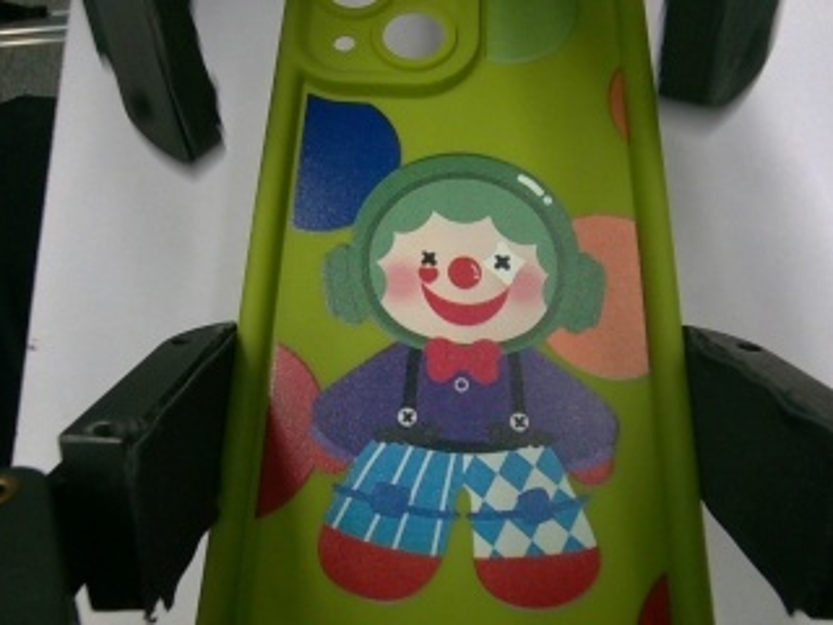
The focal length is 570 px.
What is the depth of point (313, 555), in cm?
7.6
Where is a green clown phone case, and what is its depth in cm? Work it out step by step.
Pixel: (462, 480)
Edges: (243, 312), (675, 312)
Apparent size = 675 - 243 = 432 px
Physical size ~ 6.3 cm
Depth = focal length * physical size / apparent size = 570 * 6.3 / 432 = 8.3 cm
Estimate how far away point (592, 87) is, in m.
0.09
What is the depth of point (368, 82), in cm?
9.3
